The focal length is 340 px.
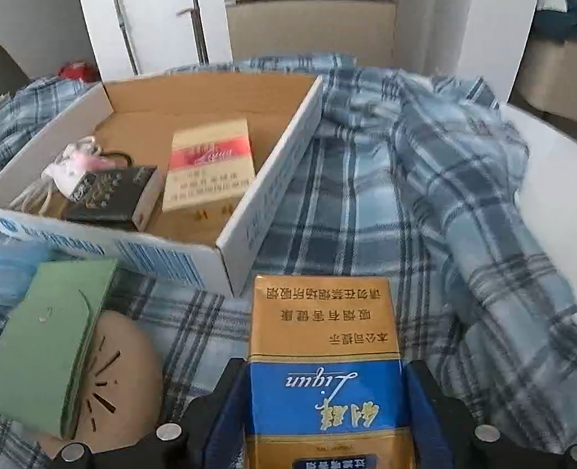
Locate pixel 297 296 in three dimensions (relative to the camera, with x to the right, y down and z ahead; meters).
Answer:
(0.003, 0.022, 0.124)

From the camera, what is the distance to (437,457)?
67mm

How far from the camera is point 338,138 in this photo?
26.0cm

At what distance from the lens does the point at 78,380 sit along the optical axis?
0.122 m

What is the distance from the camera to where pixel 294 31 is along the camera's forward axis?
0.950 metres

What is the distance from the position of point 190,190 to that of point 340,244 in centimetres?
9.2

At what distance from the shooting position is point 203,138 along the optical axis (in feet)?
0.750

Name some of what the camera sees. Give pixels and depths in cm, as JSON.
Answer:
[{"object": "plaid cloth", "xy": [435, 219], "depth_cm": 16.5}]

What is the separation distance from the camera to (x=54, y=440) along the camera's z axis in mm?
106

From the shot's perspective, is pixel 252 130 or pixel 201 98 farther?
pixel 201 98

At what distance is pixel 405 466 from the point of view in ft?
0.278

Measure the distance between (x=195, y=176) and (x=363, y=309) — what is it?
13.2cm

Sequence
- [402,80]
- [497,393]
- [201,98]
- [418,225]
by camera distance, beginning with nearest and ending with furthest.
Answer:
[497,393]
[418,225]
[402,80]
[201,98]

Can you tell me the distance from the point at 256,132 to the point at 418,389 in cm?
23.0

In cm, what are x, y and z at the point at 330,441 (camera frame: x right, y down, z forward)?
(1.2, 6.4, 9.1)

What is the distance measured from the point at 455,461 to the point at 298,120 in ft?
0.631

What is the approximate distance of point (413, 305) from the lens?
15.6 centimetres

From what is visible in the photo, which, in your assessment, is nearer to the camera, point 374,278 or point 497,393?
point 497,393
